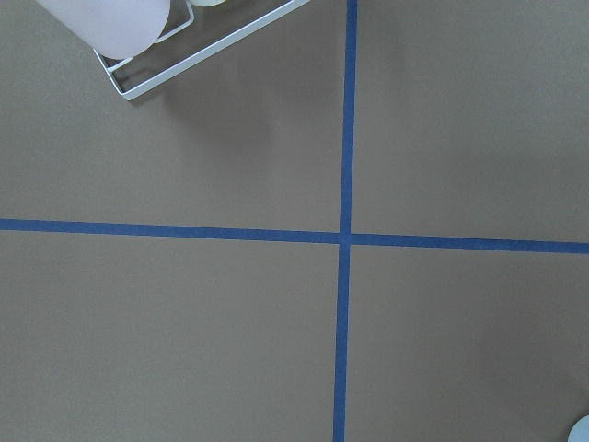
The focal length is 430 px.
The estimated depth of the point at x=557, y=388 from the camera is 0.368 metres.
The range from the camera to the point at x=278, y=279 is 0.381 metres.
The estimated depth of the point at x=211, y=256 from the camera is 0.383 metres.
Along the camera's viewing axis, the point at x=352, y=268 is 0.380 metres out.
The 3D distance between the point at x=211, y=256 and the point at x=352, y=268 comes to 0.126 metres.
The point at x=48, y=197 appears at a camera distance of 0.391 metres.
Measured from the camera, the point at x=262, y=128 is 0.391 metres away.
The point at x=572, y=251 is at a depth of 0.377 metres.
